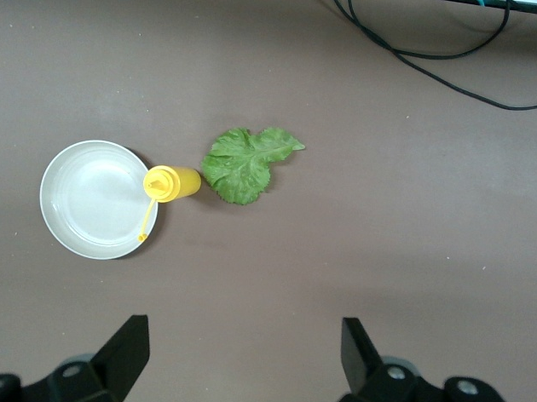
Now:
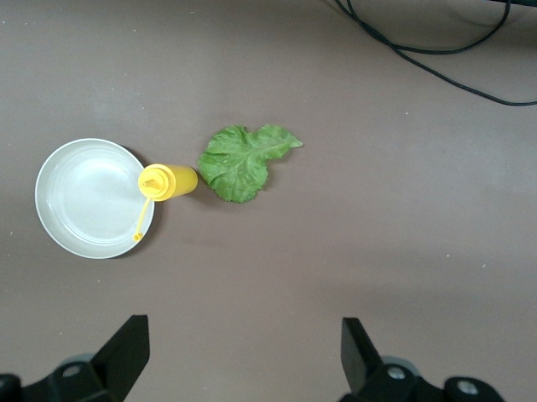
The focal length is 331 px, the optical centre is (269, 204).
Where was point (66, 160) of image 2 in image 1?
[70, 161]
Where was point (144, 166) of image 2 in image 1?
[148, 168]
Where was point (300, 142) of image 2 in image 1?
[302, 145]
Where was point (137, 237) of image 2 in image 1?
[141, 237]
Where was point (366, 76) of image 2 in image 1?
[368, 80]
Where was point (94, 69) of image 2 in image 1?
[99, 72]
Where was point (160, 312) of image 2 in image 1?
[161, 313]
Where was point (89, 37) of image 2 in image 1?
[95, 40]
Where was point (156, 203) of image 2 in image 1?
[160, 204]
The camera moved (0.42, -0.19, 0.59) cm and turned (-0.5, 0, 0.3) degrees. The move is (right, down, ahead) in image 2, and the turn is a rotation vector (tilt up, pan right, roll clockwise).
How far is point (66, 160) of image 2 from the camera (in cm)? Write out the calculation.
In image 1: (70, 161)
Lens distortion: small
Corrected for the turn = (70, 161) rotated by (0.5, 0, -0.3) degrees = (70, 159)
Shift in x = 70 - 66 = 4 px, too small to triangulate
Depth ≈ 54.2 cm
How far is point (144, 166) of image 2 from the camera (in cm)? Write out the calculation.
In image 1: (148, 168)
Lens distortion: small
Corrected for the turn = (148, 168) rotated by (0.5, 0, -0.3) degrees = (148, 166)
Shift in x = 148 - 144 = 4 px, too small to triangulate
Depth ≈ 55.5 cm
